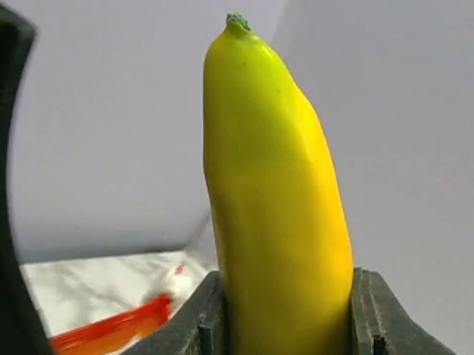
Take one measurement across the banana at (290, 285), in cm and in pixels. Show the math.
Actual span: about 2.6 cm
Edge pixels: (225, 288), (351, 283)
Span in pixels = sqrt((351 - 225)^2 + (288 - 283)^2) = 126 px
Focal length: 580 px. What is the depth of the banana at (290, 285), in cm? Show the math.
Depth = focal length * actual span / span in pixels = 580 * 2.6 / 126 = 12.0 cm
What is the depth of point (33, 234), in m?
0.69
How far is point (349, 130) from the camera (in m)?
0.79
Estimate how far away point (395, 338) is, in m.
0.10
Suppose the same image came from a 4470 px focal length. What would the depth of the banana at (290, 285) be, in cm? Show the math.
Depth = focal length * actual span / span in pixels = 4470 * 2.6 / 126 = 92.2 cm
